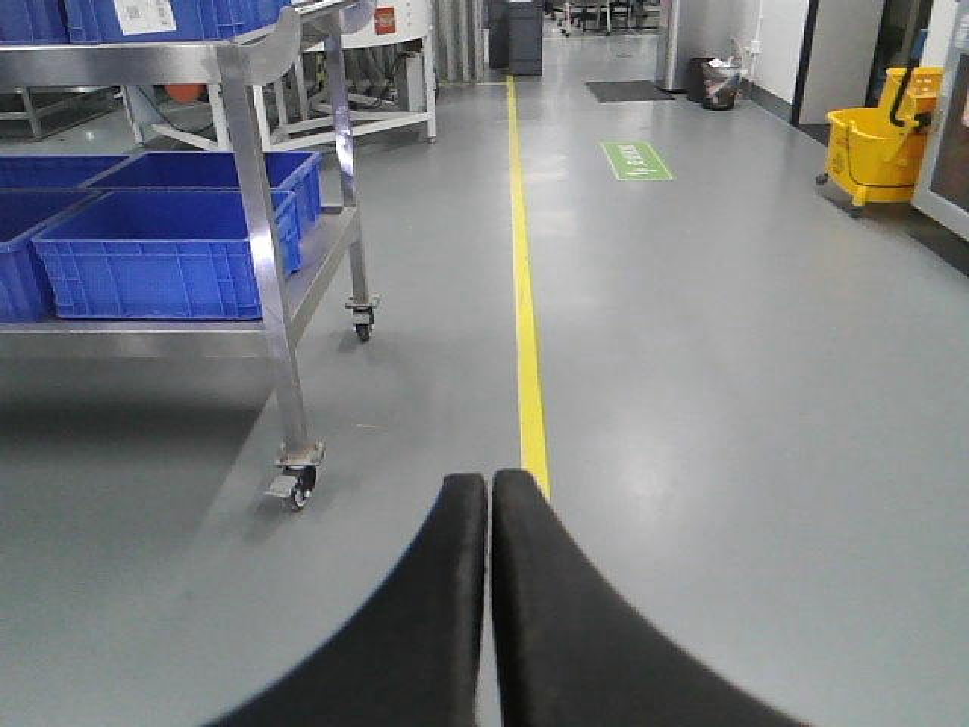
Query: Looking at the smaller blue crate seen at (140, 253), how wide is it? Give it in m. Round it. Just the number.
Result: 0.4
Query: how far is the smaller blue crate seen at (140, 253) from the blue bin seen at (115, 23) in real life
Give it in m. Round it. Just the number.
Result: 0.4
Query: How far does the smaller blue crate seen at (140, 253) lie from the point of view of this shot? Give it in m. Round it. Just the number.
Result: 1.4
Query: What's the camera depth reading for the blue bin seen at (115, 23)? Give it in m. Round it. Just the number.
Result: 1.4
